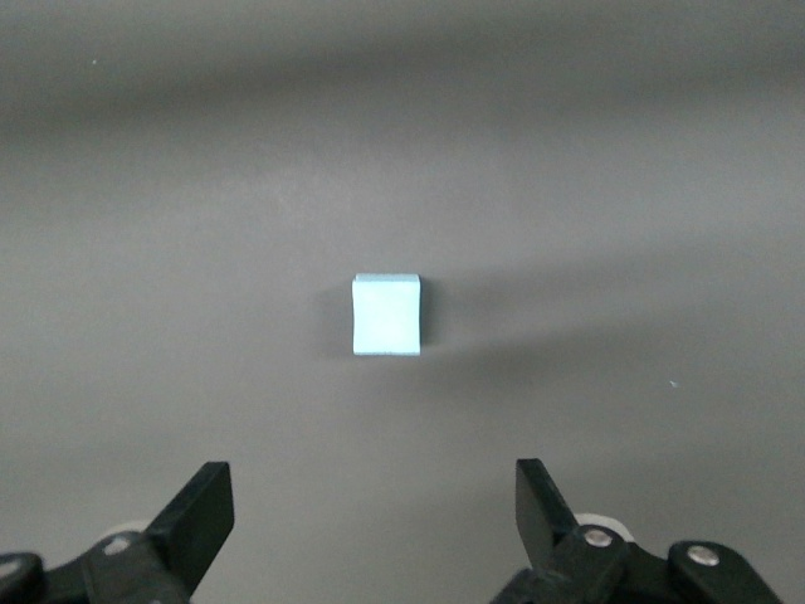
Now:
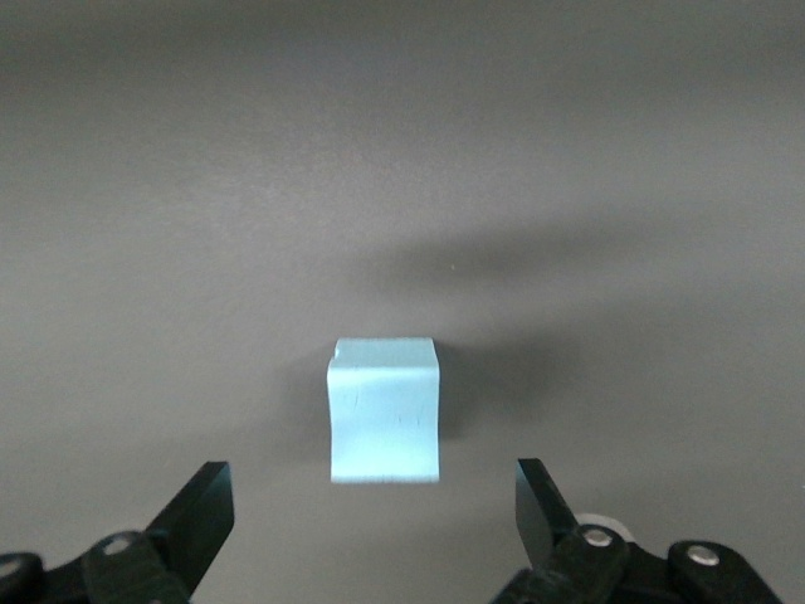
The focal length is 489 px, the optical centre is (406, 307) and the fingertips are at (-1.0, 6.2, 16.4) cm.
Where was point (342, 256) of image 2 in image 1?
[360, 220]
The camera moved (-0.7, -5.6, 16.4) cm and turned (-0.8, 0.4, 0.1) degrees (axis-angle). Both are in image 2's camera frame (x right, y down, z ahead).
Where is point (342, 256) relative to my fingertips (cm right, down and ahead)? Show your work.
Match in image 1: (360, 220)
Lens distortion: small
With the camera's turn undone = (360, 220) rotated by (0.8, -0.4, -0.1) degrees = (356, 213)
Disparity in y = 213 - 256 = -43 px
Pixels from centre = 213 - 307 = -94 px
Depth = (focal length * move down - pixels from centre * move ahead) / disparity = (489 * (-5.6) - (-94) * 16.4) / (-43) = (-2738.4 - (-1541.6)) / (-43) = -1196.8 / (-43) = 27.8 cm
Right of the camera = (x - centre x) * depth / focal length = (342 - 406) * 27.8 / 489 = -3.6 cm
Down from the camera = (y - centre y) * depth / focal length = (256 - 307) * 27.8 / 489 = -2.9 cm
From the fingertips = (right, down, depth) - fingertips = (-3.6, -2.9, 27.8) - (-1.0, 6.2, 16.4) = (-2.6, -9.1, 11.4) cm
Between the fingers? no
